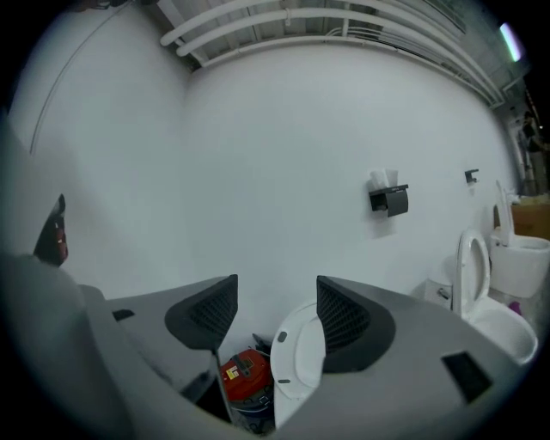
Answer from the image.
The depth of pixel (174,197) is 68.8cm.
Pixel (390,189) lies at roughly 48.2cm from the camera.
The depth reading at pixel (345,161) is 62.2cm.
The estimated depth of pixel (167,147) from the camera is 64.9cm.
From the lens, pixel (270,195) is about 67.9cm away.
